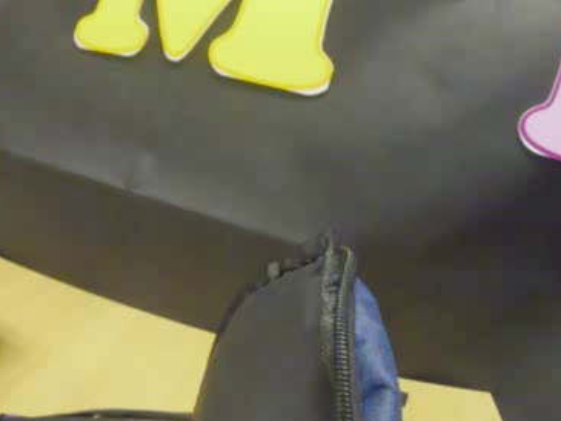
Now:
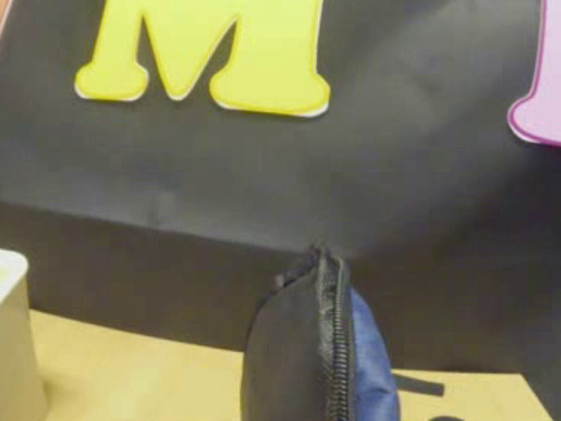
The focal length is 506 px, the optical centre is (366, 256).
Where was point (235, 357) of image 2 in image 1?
[201, 337]
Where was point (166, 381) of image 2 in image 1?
[117, 354]
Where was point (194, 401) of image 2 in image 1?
[140, 379]
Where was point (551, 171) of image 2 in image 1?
[555, 188]
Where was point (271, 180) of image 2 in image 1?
[256, 158]
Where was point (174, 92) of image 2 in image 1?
[171, 53]
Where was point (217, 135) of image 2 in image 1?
[209, 103]
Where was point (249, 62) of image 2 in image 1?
[254, 30]
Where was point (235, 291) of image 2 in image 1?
[201, 266]
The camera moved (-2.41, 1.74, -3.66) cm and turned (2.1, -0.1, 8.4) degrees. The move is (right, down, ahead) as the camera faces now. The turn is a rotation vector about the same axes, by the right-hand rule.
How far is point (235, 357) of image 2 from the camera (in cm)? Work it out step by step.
Match in image 1: (201, 337)
Lens distortion: too large to triangulate
Depth ~ 66.1 cm
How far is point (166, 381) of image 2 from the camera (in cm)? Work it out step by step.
Match in image 1: (117, 354)
Lens distortion: too large to triangulate
Depth ~ 56.4 cm
